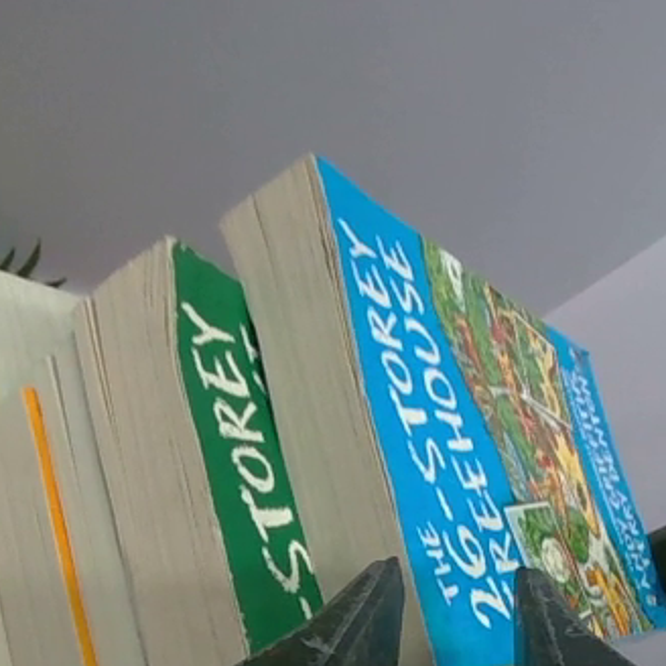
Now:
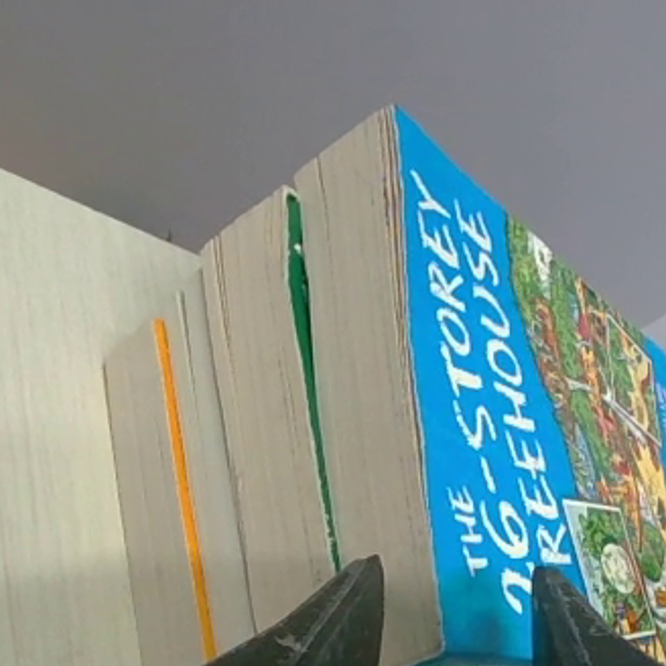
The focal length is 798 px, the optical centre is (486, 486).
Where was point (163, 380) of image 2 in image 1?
[39, 457]
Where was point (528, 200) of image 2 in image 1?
[421, 196]
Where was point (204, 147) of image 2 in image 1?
[68, 152]
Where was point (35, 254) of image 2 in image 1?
out of view
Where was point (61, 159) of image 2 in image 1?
out of view
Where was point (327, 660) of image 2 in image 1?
on the gripper
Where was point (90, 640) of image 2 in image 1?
out of view
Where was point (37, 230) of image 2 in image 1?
out of view
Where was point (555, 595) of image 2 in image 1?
on the gripper
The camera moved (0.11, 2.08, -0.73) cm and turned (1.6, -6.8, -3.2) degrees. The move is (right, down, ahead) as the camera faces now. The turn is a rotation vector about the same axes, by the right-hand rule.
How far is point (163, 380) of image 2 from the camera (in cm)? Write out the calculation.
In image 1: (39, 457)
Lens distortion: small
Corrected for the turn = (39, 457) rotated by (-1.6, 6.8, 3.2) degrees = (158, 459)
Parallax in y = 459 − 380 = 79 px
Pixels from centre = 459 − 486 = -27 px
Depth = (focal length × move down − pixels from centre × move ahead) ÷ parallax = (798 × 2.08 − (-27) × (-0.73)) ÷ 79 = (1659.84 − 19.71) ÷ 79 = 1640.13 ÷ 79 = 20.8 cm
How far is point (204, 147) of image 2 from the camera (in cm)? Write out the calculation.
In image 1: (68, 152)
Lens distortion: small
Corrected for the turn = (68, 152) rotated by (-1.6, 6.8, 3.2) degrees = (203, 175)
Parallax in y = 175 − 147 = 28 px
Pixels from centre = 175 − 486 = -311 px
Depth = (focal length × move down − pixels from centre × move ahead) ÷ parallax = (798 × 2.08 − (-311) × (-0.73)) ÷ 28 = (1659.84 − 227.03) ÷ 28 = 1432.81 ÷ 28 = 51.2 cm
